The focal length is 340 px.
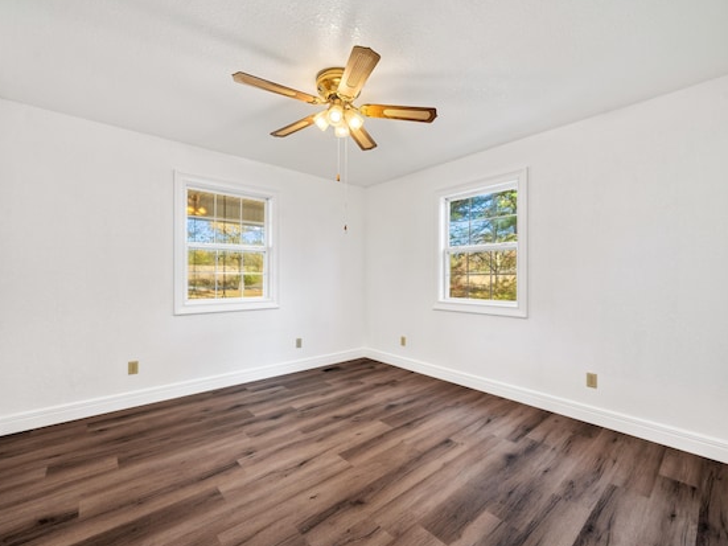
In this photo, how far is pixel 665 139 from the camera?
89.0 inches

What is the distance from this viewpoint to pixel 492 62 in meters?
2.00

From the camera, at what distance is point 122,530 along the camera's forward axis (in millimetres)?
1641

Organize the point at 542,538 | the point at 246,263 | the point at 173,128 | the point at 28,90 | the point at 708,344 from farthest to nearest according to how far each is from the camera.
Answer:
the point at 246,263 > the point at 173,128 > the point at 28,90 > the point at 708,344 > the point at 542,538

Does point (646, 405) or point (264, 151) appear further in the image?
point (264, 151)

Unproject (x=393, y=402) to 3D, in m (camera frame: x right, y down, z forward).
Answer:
(0.27, 1.18, 3.11)

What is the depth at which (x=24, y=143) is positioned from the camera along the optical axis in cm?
272

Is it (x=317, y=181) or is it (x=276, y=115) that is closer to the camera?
(x=276, y=115)

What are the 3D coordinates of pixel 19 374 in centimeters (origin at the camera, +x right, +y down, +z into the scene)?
(-255, 76, 268)

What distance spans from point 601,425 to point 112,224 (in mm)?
4289

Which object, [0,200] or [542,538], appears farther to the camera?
[0,200]

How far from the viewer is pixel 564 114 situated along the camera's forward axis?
2.59 meters

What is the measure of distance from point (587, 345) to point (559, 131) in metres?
1.78

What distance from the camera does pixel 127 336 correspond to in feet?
10.2

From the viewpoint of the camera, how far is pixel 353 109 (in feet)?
7.03

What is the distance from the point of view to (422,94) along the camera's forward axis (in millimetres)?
2364

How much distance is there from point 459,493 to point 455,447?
1.62 ft

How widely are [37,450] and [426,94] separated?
354cm

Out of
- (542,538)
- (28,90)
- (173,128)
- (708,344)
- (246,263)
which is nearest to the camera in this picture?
(542,538)

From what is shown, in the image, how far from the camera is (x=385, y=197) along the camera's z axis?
4.53m

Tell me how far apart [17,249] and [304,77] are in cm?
247

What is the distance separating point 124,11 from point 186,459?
2.51 metres

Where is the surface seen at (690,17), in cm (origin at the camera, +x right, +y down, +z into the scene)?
(159, -124, 159)
